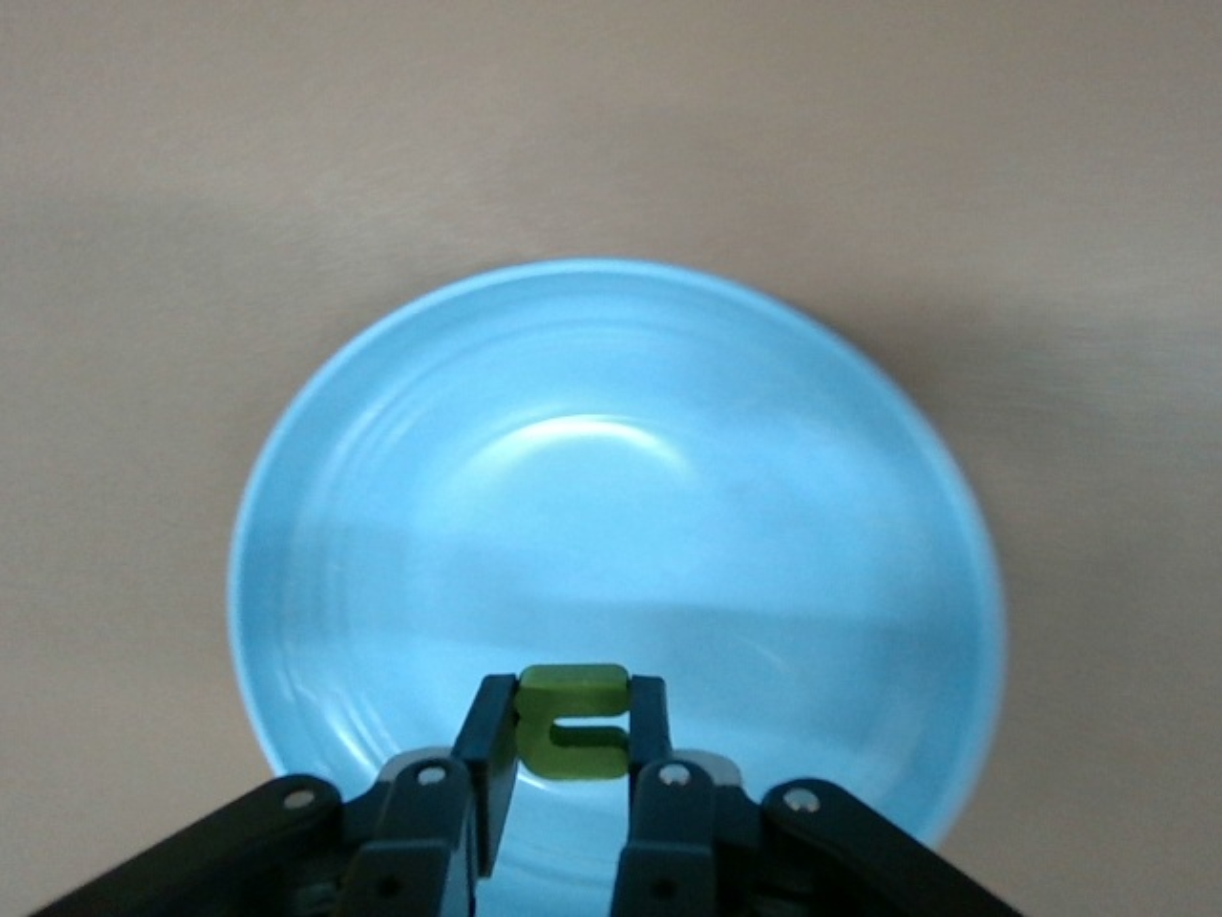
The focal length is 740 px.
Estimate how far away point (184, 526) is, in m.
0.225
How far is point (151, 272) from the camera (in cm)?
21.0
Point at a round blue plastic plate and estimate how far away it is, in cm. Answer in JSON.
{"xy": [625, 463], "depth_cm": 20.2}
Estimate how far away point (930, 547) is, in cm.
18.1
